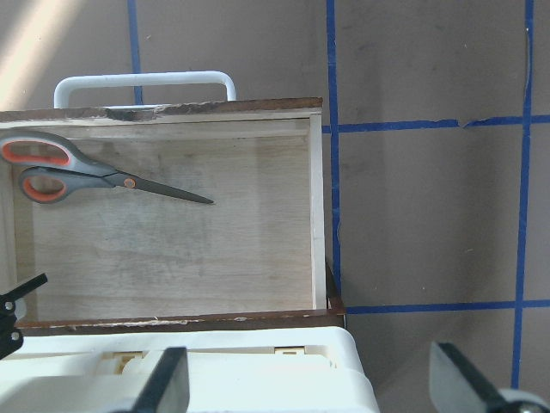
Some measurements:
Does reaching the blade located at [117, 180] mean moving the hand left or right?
left
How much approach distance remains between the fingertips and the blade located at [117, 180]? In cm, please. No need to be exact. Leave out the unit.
22
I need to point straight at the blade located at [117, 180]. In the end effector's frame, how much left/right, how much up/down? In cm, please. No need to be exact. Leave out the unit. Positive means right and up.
[-17, 6]
